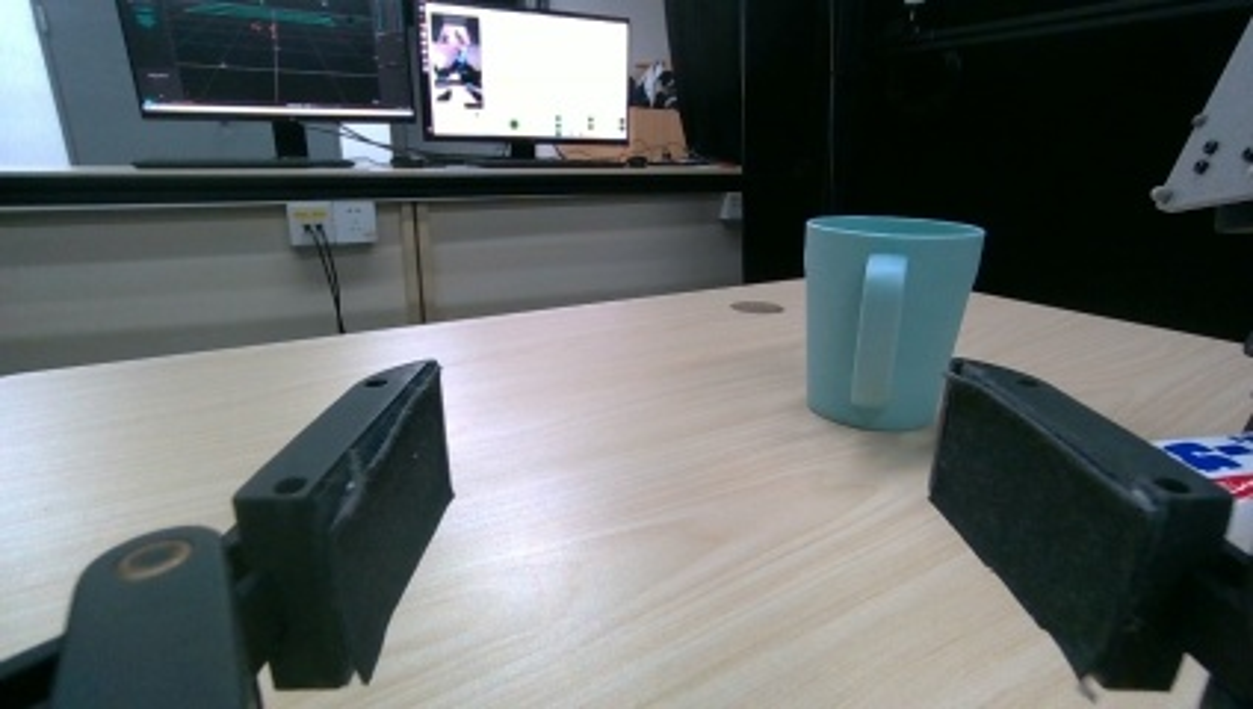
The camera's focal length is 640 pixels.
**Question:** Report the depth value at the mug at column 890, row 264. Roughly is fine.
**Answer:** 28 cm

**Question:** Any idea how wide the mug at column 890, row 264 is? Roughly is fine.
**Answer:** 7 cm

